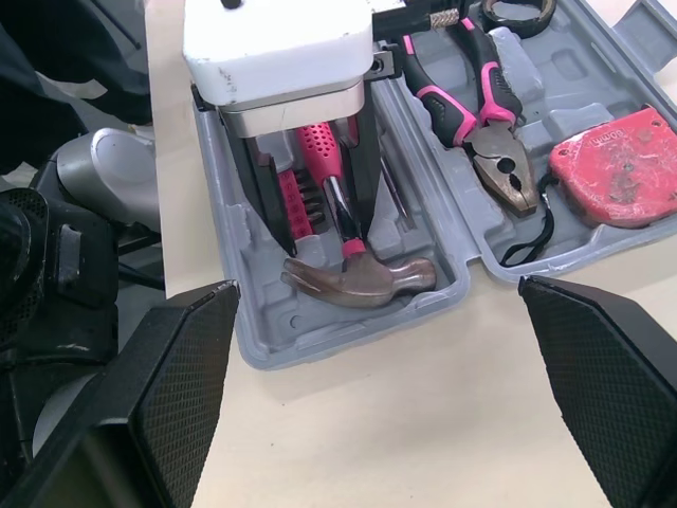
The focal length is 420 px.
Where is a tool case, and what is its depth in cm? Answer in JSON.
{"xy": [582, 74], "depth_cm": 23.7}
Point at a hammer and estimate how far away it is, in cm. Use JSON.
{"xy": [367, 285], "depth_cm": 20.1}
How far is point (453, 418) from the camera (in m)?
0.198
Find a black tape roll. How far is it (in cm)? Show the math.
Position in the image: (532, 26)
Endpoints: (483, 19), (550, 19)
Span in the image = 550 - 483 = 67 px
Physical span: about 3.9 cm
Depth = focal length * physical span / span in the image = 420 * 3.9 / 67 = 24.4 cm
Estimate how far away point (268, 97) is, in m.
0.122
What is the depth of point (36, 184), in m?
0.356
